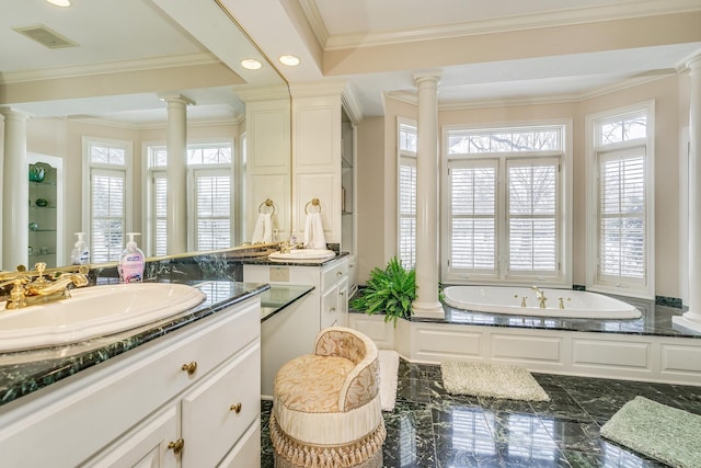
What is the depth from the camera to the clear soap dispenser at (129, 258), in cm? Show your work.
Opposite edges: (131, 232), (131, 282)
Physical size parallel to the image plane ~ 21.0 cm
Apparent size = 282 - 232 = 50 px
Focal length ~ 320 px
Depth = focal length * physical size / apparent size = 320 * 21.0 / 50 = 134.4 cm
